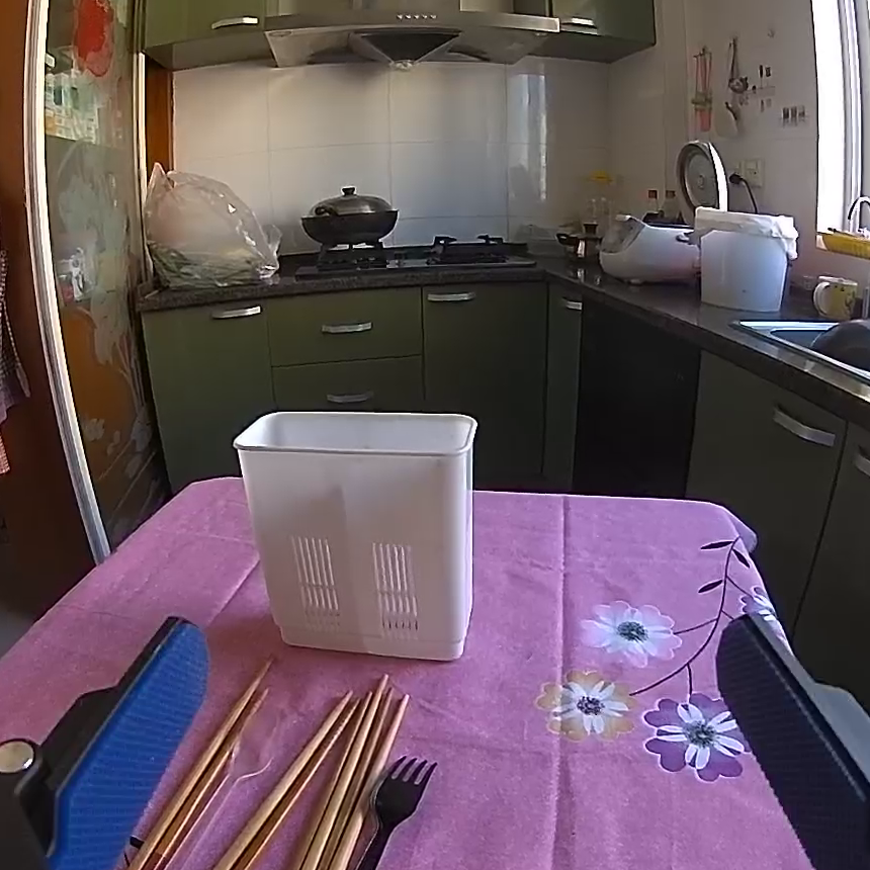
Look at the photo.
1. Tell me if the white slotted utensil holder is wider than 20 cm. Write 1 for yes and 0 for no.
0
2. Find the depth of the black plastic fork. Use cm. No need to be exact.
28 cm
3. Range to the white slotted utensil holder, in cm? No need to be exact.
37 cm
